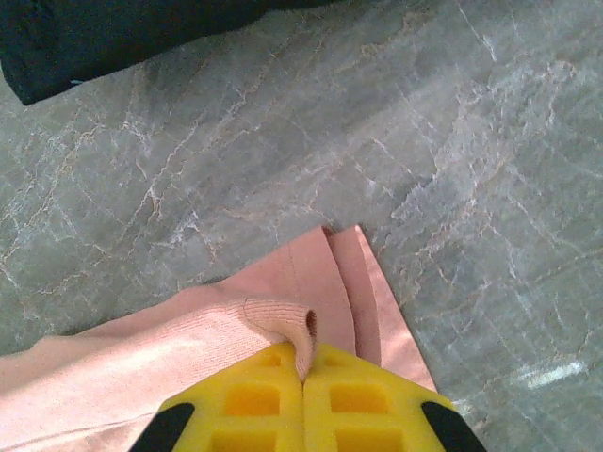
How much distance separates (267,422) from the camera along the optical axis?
5.9 cm

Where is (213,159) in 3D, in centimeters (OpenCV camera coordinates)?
(-5.1, -3.5, 20.4)

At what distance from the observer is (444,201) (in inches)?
6.70

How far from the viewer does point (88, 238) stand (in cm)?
23.4

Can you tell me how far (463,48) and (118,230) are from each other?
8.41 inches

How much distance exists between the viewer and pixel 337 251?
185 mm

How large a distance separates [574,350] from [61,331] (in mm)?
294

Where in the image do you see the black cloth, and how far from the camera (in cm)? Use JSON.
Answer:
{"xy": [113, 38], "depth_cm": 15.0}

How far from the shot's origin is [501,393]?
0.167 metres

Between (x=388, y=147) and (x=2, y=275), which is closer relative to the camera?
(x=388, y=147)

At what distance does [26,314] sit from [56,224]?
0.070 meters

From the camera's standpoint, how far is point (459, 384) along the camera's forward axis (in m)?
0.172

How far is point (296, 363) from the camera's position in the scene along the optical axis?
79 mm

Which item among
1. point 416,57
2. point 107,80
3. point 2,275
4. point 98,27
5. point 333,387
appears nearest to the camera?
point 333,387

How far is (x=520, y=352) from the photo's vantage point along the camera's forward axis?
16.4cm

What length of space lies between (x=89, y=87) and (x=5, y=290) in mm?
157

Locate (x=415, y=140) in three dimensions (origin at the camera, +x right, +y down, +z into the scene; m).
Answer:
(0.051, -0.039, 0.173)

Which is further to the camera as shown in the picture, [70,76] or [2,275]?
[2,275]
